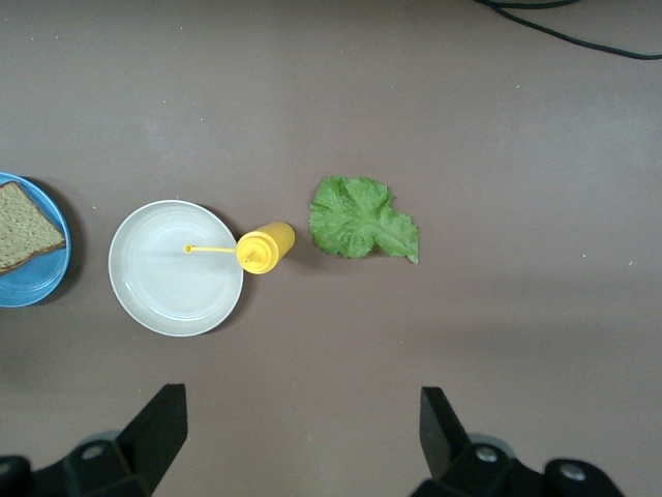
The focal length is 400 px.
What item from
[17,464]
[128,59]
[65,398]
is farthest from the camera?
[65,398]

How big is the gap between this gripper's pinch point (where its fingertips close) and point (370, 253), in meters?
0.418

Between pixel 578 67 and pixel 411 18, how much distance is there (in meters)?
0.230

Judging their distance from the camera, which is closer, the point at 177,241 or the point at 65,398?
the point at 177,241

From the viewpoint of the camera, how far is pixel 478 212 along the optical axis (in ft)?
1.825

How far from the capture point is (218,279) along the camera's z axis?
1.915ft

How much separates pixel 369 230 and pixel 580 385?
1.277 ft

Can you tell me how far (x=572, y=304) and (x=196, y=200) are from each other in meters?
0.560

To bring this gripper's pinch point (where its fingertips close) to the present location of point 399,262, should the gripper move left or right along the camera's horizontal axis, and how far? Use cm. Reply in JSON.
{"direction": "right", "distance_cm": 10.5}

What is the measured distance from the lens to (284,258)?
581 mm

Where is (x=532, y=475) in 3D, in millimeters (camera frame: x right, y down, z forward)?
(51, 58, 103)

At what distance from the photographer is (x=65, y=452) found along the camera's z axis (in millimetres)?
650

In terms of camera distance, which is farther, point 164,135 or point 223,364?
point 223,364

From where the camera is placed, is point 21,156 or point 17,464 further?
point 21,156

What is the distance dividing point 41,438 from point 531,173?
0.859 meters

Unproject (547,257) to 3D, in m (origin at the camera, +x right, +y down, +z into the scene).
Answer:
(0.301, 0.010, 0.559)

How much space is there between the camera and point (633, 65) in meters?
0.518

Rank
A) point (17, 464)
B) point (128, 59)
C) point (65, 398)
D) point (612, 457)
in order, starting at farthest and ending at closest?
point (65, 398) → point (612, 457) → point (128, 59) → point (17, 464)

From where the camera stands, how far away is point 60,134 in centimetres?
57.4

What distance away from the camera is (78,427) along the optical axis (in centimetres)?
64.2

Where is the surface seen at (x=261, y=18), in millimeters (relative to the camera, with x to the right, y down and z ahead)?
(-97, -312, 534)

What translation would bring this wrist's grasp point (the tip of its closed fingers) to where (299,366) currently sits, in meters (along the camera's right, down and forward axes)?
(-0.041, 0.115, 0.441)

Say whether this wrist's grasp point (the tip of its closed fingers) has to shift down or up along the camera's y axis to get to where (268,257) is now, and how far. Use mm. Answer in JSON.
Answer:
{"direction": "up", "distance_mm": 52}

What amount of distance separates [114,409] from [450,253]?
577 mm

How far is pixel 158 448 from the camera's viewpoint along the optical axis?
4.96 inches

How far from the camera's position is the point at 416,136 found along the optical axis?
0.546 meters

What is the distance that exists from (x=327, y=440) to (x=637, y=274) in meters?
0.513
